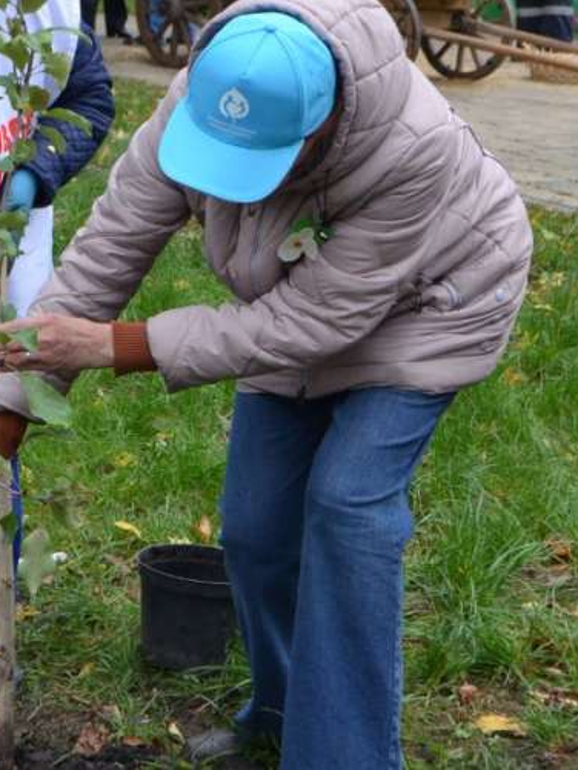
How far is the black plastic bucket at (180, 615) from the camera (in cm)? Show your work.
Opposite edges: (186, 543), (186, 670)
Actual size: about 25.3 cm
Size in the image = 670 - 543 = 127 px
Focal length: about 1820 px
Distance from the camera = focal length * actual size / size in the image = 1820 * 25.3 / 127 = 362.6 cm
